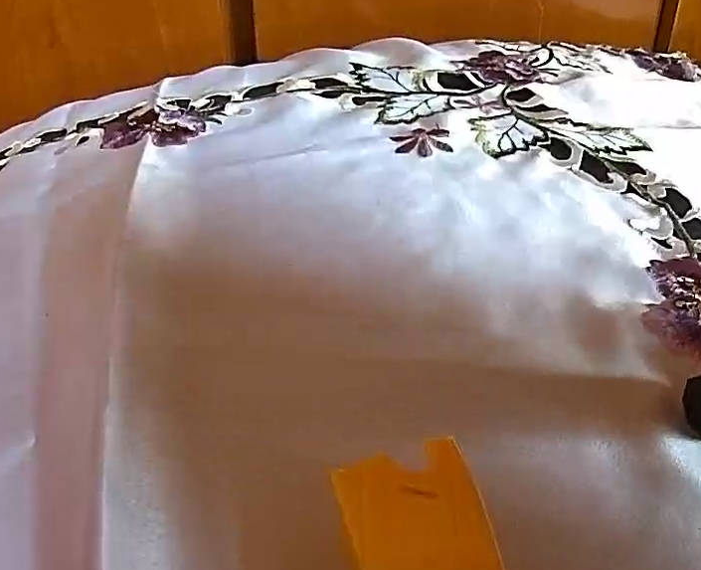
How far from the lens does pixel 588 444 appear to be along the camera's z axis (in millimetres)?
146

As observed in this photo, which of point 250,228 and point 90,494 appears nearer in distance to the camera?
point 90,494

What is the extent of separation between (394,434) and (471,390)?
0.086ft

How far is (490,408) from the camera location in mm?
157

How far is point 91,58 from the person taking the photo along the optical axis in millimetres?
408

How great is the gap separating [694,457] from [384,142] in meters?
0.198

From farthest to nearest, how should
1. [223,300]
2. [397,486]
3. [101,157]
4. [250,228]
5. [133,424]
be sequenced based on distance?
1. [101,157]
2. [250,228]
3. [223,300]
4. [133,424]
5. [397,486]

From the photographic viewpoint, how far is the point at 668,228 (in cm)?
23.1

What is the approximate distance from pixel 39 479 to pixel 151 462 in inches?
1.31

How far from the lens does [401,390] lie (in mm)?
163

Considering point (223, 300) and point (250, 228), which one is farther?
point (250, 228)

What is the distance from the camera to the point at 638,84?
1.214 feet

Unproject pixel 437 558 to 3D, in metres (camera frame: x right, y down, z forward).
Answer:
(0.015, 0.047, 0.098)

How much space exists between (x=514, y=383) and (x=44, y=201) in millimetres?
226

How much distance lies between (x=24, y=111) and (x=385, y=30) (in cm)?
28.0

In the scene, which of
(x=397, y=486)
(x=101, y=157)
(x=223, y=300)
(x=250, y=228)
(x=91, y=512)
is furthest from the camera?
(x=101, y=157)

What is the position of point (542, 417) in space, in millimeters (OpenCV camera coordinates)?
(51, 34, 154)

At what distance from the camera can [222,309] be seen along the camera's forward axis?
19.3cm

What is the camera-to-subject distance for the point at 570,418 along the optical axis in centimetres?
15.3

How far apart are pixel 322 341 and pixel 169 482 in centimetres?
6.2

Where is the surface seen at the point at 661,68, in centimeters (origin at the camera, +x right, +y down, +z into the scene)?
(22.5, -18.2, 40.9)

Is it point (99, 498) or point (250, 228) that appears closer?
point (99, 498)

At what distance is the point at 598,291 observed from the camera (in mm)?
196
